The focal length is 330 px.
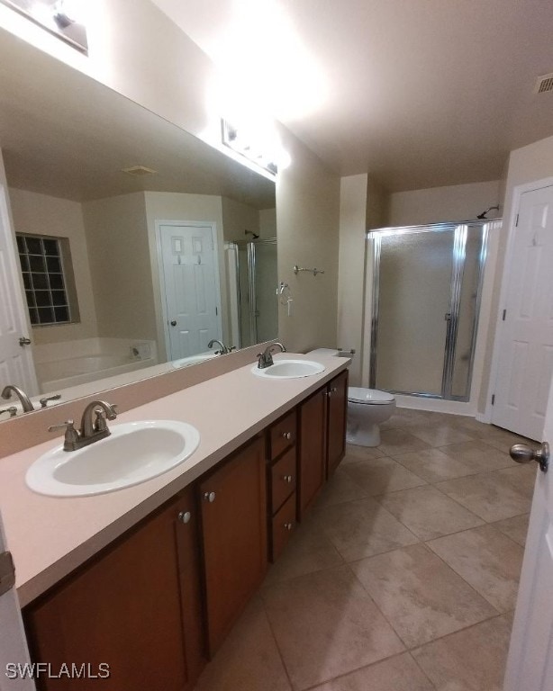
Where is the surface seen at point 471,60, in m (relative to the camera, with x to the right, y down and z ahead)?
(0.94, -1.38, 1.58)

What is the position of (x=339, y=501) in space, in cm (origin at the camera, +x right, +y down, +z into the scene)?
(39, 96, 200)

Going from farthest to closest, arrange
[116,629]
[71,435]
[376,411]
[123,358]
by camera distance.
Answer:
1. [376,411]
2. [123,358]
3. [71,435]
4. [116,629]

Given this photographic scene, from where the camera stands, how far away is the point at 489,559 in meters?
1.58

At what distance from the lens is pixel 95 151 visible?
1.20 meters

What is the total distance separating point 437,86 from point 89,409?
2.30 m

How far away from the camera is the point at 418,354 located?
3.63 meters

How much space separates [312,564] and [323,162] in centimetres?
290

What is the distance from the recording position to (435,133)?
2305 millimetres

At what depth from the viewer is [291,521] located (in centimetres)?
153

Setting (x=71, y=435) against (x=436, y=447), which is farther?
(x=436, y=447)

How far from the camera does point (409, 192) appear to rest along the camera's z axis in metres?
3.68

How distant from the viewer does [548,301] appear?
249 cm

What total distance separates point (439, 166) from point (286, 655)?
11.5 ft

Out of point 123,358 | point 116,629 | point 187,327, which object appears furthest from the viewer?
point 187,327

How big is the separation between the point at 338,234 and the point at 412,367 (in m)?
1.68

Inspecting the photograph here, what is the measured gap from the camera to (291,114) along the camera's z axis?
2.07 meters

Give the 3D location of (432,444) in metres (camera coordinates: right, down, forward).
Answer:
(1.29, 0.82, 2.69)

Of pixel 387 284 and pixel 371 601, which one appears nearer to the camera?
pixel 371 601

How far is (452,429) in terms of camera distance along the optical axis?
2.97 metres

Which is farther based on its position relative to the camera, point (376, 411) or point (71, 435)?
point (376, 411)

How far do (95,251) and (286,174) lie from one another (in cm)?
156

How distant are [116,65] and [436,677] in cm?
239
